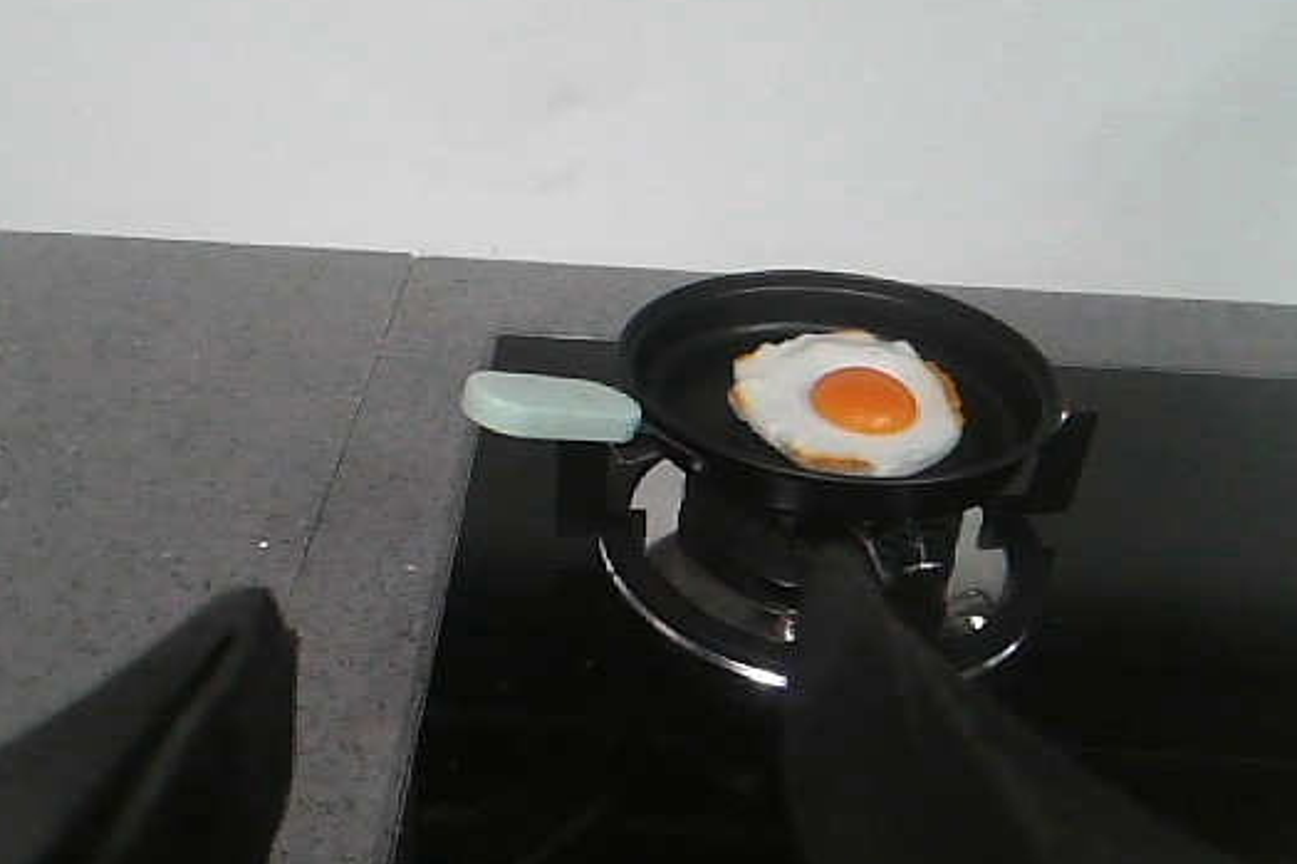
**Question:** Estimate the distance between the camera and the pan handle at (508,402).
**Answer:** About 14.9 in.

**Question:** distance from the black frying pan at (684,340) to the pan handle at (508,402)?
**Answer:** The distance is about 5.7 in.

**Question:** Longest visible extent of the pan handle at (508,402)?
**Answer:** Probably 2.4 in.

